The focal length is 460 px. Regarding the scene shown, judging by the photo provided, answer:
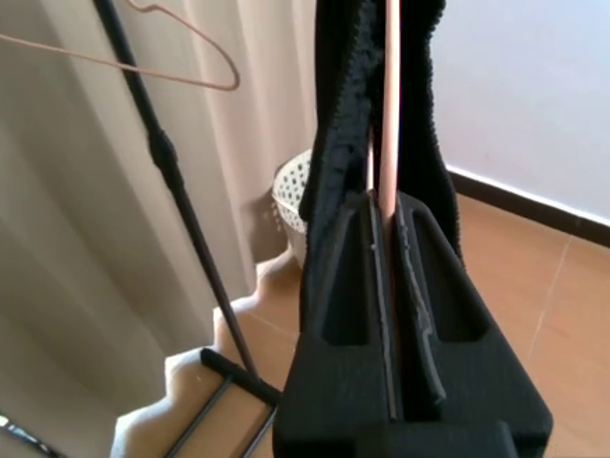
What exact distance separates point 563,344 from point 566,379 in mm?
109

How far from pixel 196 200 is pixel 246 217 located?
0.209 m

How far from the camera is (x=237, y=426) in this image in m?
1.232

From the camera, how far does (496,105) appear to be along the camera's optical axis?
4.428 feet

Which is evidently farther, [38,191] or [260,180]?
[260,180]

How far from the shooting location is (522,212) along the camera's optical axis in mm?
1553

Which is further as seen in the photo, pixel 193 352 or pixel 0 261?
pixel 193 352

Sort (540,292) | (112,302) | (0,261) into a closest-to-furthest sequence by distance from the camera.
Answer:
(0,261) → (112,302) → (540,292)

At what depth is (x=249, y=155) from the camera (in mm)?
1215

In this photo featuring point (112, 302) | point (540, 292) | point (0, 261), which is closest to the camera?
point (0, 261)

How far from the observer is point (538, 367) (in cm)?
120.5

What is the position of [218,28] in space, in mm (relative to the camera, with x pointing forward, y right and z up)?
(964, -177, 417)

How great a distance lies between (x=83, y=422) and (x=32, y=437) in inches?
5.75

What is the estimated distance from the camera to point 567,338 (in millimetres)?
1251

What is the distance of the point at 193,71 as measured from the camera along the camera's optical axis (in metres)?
0.940

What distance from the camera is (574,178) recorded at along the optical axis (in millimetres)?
1351

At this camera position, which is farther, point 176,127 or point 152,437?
point 152,437

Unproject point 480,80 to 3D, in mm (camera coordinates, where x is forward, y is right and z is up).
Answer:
(1328, 535, 452)

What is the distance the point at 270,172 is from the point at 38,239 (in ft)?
2.070

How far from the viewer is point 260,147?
4.056 ft

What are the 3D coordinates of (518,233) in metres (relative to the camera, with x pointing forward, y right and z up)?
(1.530, 0.753, -0.017)

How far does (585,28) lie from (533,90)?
210 millimetres

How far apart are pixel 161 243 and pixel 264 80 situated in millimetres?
464
